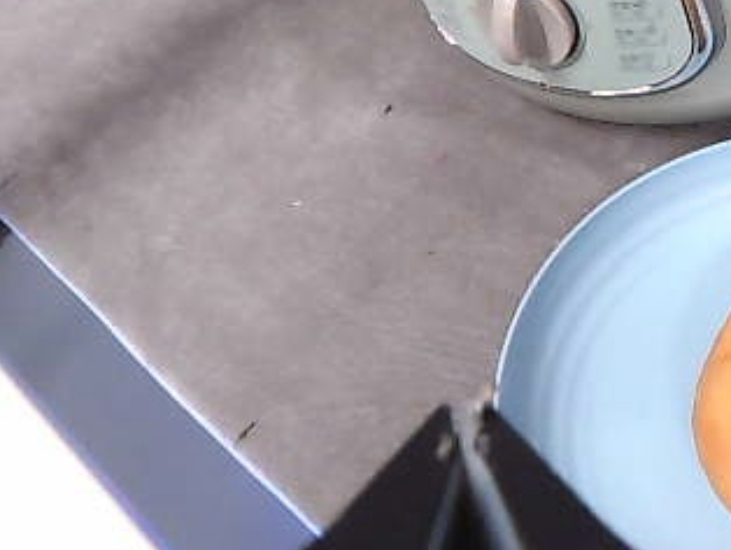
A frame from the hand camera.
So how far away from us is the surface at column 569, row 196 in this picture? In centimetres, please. Looks like 41.5 cm.
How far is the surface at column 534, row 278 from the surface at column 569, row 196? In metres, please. I get 0.058 m.
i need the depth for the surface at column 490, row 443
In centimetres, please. Approximately 11.6 cm.
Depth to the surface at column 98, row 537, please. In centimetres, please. 42.8 cm.
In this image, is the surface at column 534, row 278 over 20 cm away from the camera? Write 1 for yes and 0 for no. 1
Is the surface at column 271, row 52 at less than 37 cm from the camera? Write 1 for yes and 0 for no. 0
